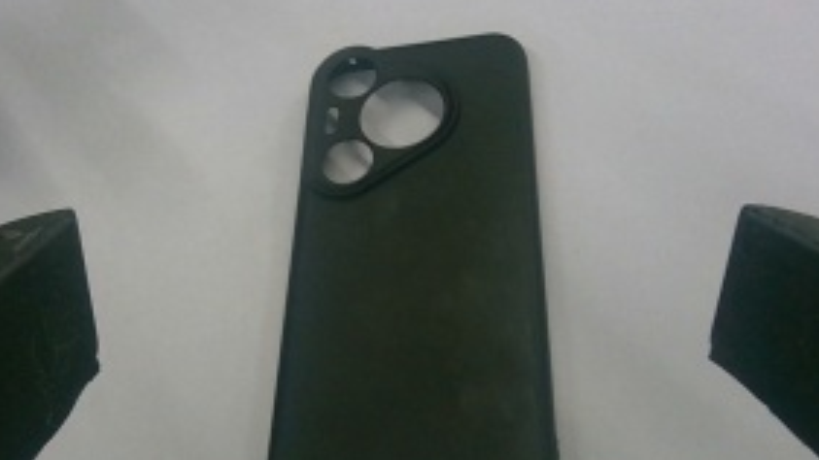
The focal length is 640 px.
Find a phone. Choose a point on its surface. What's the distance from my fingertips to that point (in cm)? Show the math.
Where the fingertips would meet: at (407, 278), depth ≈ 11.2 cm
Phone: at (418, 286), depth ≈ 18.8 cm
Ahead = object depth - fingertip depth = 18.8 - 11.2 = 7.6 cm
Right of the fingertips ≈ 0.9 cm
Down from the fingertips ≈ 0.7 cm
Distance = √(ahead² + right² + down²) = √(7.6² + 0.9² + 0.7²) = 7.7 cm
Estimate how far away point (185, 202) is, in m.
0.236
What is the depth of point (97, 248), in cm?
23.7
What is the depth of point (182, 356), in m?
0.208
